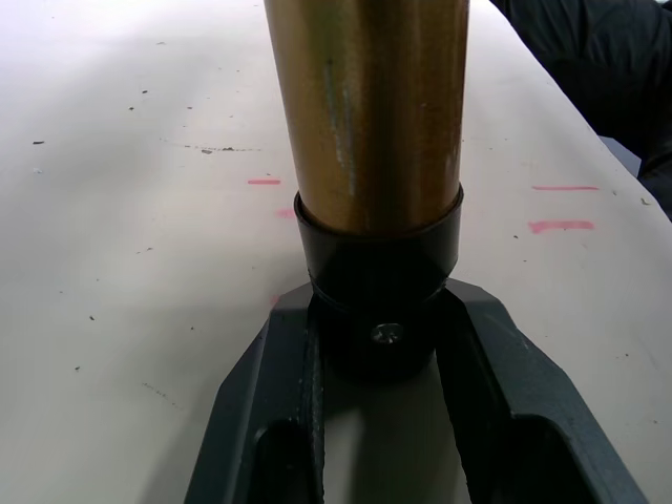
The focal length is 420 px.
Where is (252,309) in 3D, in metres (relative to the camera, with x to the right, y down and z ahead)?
(-0.021, 0.014, 0.104)

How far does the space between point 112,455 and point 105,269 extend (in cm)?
5.3

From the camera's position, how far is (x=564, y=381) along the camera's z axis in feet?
0.202

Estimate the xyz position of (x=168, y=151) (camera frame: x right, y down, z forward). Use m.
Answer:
(-0.063, -0.039, 0.156)

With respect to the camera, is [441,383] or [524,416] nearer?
[524,416]

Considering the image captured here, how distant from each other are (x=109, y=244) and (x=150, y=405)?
5.5cm

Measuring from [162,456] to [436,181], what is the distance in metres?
0.073

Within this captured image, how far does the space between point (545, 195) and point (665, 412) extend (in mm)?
76

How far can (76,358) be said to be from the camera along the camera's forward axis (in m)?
0.095

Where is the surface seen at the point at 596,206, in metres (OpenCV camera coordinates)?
(0.089, -0.016, 0.139)

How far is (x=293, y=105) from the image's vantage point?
0.198 feet

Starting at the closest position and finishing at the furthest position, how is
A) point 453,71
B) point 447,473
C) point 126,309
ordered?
point 453,71 < point 447,473 < point 126,309

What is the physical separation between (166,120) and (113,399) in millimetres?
123

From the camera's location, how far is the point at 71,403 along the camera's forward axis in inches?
3.46

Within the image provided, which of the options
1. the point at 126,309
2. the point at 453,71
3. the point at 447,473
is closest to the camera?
the point at 453,71

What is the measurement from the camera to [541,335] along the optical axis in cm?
10.1

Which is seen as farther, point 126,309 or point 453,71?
point 126,309

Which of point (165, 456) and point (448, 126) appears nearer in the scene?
point (448, 126)

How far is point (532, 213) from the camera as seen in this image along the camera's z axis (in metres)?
0.135

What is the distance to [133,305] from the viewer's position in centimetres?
10.6

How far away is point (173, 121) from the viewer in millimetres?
171

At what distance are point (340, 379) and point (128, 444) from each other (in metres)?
0.045

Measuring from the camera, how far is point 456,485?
0.256ft
